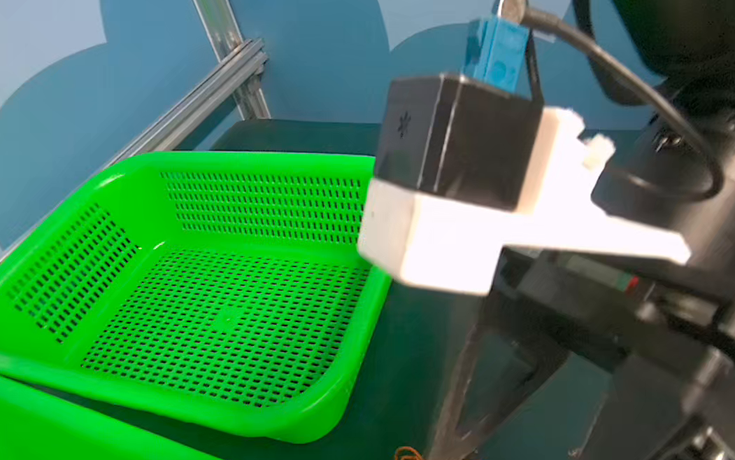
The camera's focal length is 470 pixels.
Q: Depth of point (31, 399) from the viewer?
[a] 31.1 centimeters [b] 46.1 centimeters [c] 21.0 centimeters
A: a
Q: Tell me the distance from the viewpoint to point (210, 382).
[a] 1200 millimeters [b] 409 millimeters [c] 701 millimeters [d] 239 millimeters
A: b
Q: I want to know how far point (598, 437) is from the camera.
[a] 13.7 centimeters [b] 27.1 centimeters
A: a
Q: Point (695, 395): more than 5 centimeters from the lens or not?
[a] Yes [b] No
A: a
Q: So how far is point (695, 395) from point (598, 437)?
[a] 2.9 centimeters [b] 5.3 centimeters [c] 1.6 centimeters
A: a
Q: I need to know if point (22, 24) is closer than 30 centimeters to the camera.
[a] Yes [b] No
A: b
